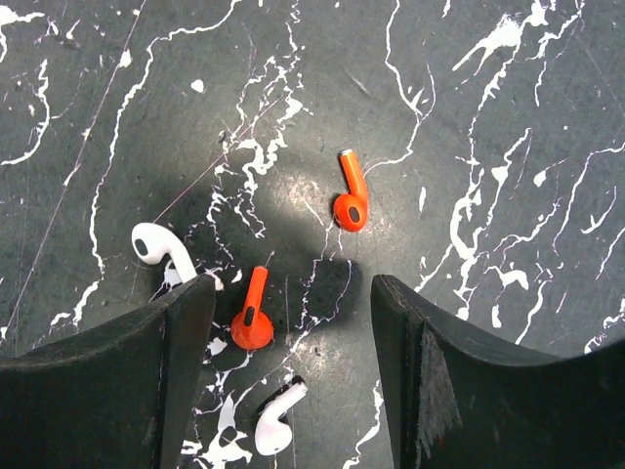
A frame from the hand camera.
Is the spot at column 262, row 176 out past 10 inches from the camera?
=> No
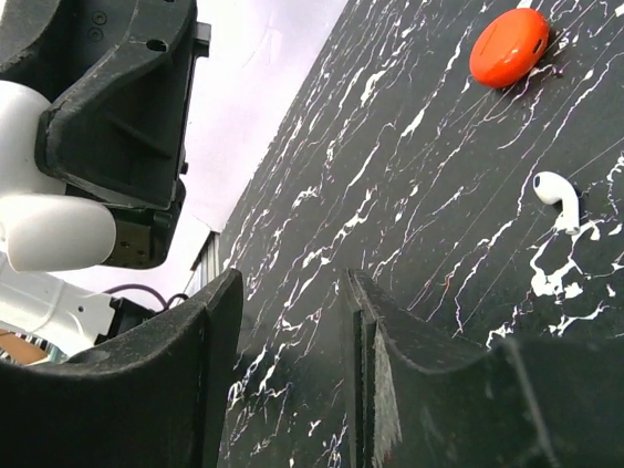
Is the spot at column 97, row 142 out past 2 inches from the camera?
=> Yes
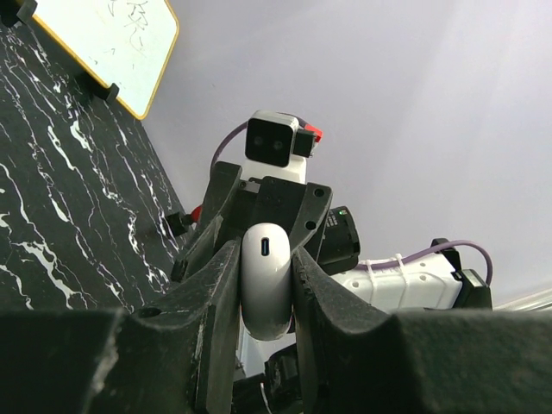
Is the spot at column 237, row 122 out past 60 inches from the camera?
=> No
